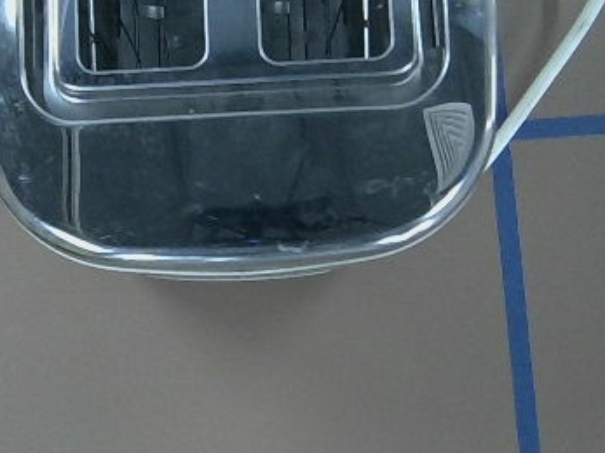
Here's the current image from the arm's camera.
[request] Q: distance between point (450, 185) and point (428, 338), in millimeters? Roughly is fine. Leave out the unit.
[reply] 193
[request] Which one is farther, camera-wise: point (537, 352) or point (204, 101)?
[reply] point (537, 352)
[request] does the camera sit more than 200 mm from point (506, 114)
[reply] Yes
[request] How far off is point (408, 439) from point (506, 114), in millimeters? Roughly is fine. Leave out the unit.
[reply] 170
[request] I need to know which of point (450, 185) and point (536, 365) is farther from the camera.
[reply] point (536, 365)
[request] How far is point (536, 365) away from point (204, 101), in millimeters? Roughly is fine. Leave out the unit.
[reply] 257
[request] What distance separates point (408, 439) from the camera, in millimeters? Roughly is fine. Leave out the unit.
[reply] 407
